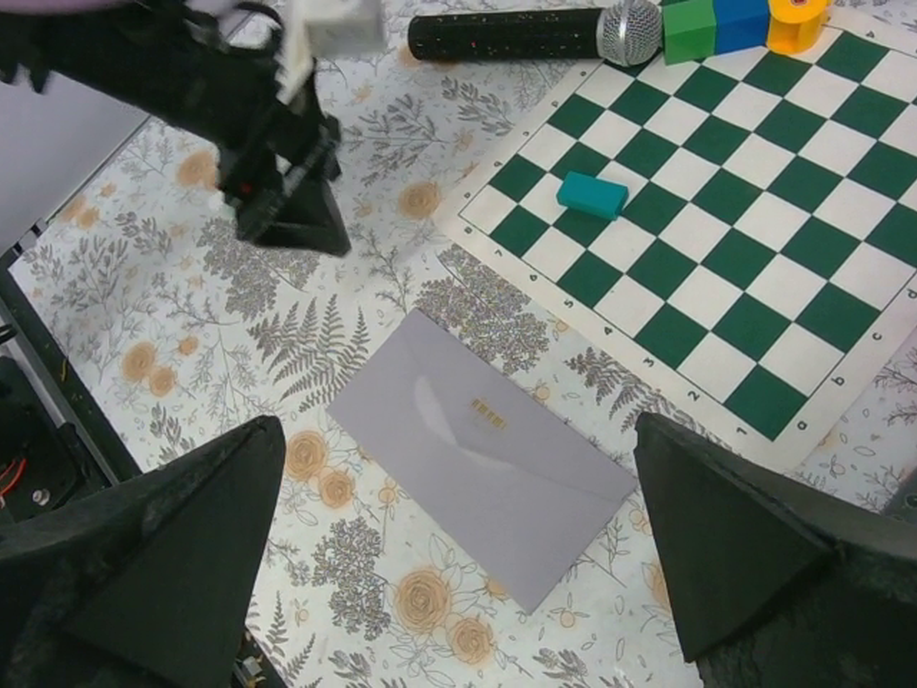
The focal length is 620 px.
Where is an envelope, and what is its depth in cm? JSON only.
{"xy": [516, 486], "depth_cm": 42.5}
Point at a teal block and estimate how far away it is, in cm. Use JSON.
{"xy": [588, 194], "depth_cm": 47.6}
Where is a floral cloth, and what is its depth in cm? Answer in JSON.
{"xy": [212, 330], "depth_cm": 56.5}
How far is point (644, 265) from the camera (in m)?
0.454
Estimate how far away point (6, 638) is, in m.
0.060
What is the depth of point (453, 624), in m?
0.405
